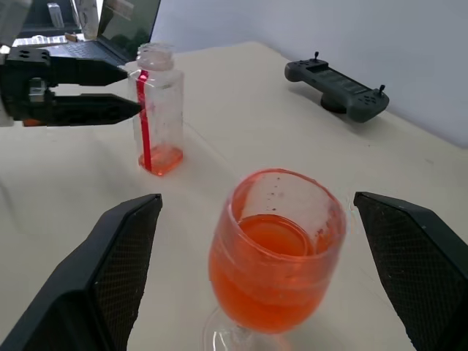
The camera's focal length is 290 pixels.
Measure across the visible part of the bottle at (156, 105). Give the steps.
Physical span ≈ 16.2 cm
Edge pixels: (156, 43), (156, 174)
Span in pixels = 174 - 43 = 131 px
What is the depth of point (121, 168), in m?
0.386
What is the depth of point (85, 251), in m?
0.064
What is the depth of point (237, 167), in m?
0.415
